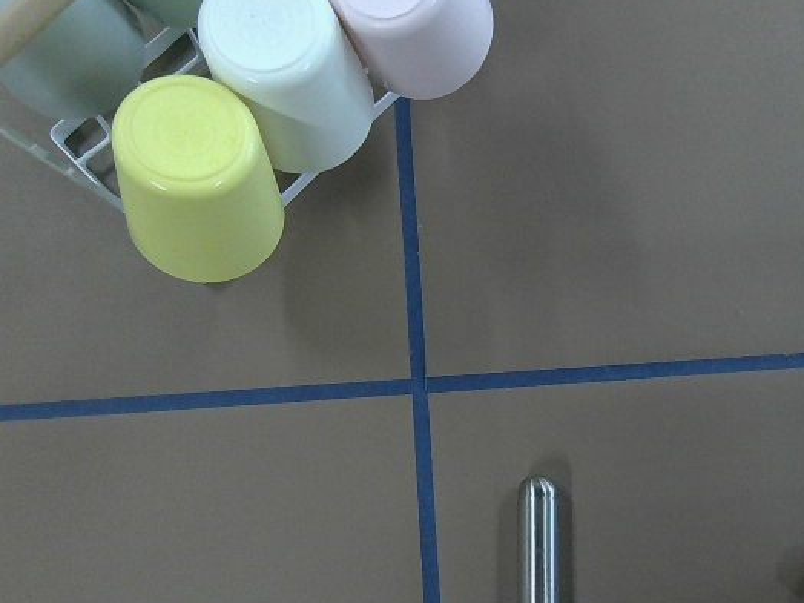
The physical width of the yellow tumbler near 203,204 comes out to 6 cm.
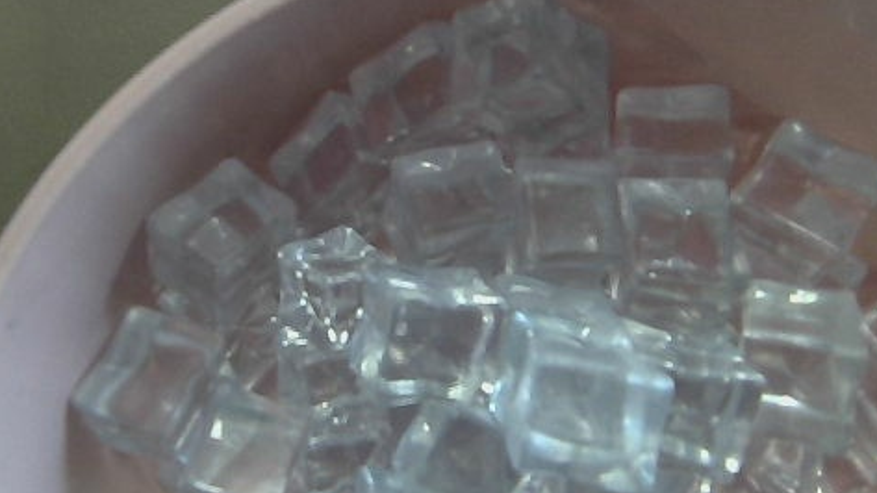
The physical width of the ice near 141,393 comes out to 2 cm.
